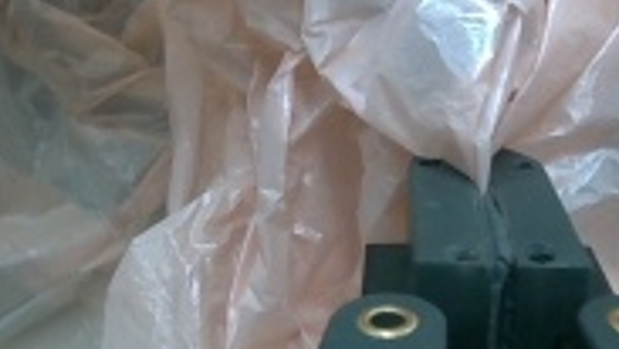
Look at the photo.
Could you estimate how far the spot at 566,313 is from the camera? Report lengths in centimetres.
approximately 7.6 centimetres
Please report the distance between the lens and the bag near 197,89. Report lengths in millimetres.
approximately 151 millimetres
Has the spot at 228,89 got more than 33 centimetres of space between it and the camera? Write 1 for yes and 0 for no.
0
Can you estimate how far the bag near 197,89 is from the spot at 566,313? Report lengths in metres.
approximately 0.096 metres
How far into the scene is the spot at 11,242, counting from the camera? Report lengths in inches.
approximately 7.0 inches
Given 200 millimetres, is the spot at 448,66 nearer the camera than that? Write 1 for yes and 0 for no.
1
